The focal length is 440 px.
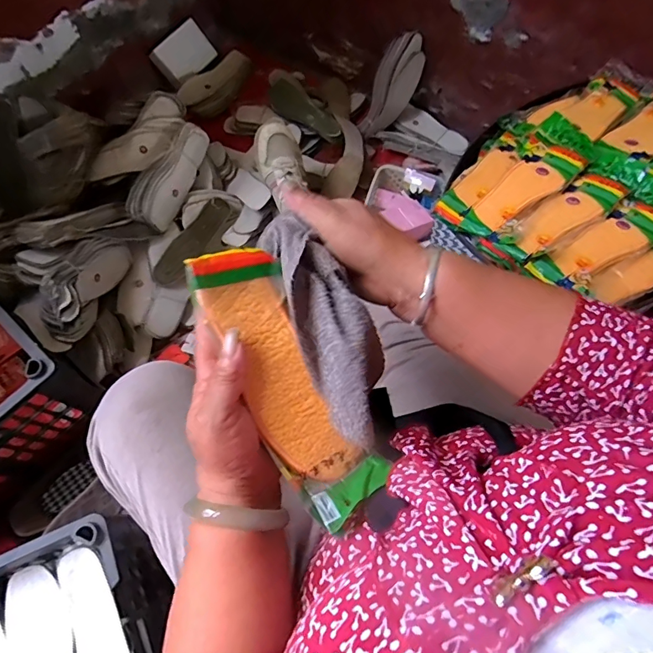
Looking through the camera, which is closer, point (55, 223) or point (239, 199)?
point (55, 223)

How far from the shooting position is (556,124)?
25.63 inches

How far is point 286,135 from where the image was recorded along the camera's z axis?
87.8 centimetres

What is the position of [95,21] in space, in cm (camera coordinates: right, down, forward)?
(-51.6, -68.2, 98.9)

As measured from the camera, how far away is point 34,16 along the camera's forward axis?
2.896ft

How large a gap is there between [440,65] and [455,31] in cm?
8.4

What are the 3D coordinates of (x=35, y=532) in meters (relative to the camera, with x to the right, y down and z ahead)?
(-0.481, 0.340, 0.731)

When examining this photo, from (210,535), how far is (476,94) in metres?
1.094

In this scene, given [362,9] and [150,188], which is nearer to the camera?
[150,188]

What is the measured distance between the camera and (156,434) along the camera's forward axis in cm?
39.8

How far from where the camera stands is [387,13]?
1.005 metres

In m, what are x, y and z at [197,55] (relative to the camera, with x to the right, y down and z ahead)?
(-0.348, -0.731, 1.193)

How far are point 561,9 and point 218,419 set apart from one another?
39.24 inches

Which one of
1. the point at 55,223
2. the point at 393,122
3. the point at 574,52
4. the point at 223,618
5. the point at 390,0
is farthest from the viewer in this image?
the point at 393,122

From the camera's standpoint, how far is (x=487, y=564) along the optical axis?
0.207 m

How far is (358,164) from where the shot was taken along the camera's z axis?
0.995 meters

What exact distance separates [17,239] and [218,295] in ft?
2.116

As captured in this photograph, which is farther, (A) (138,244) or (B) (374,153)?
(B) (374,153)

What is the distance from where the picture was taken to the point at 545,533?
19.9cm

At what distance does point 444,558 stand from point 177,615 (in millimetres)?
178

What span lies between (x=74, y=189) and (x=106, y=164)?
0.084m

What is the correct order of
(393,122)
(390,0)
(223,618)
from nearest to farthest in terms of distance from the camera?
1. (223,618)
2. (390,0)
3. (393,122)

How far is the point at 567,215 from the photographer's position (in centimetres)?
60.1
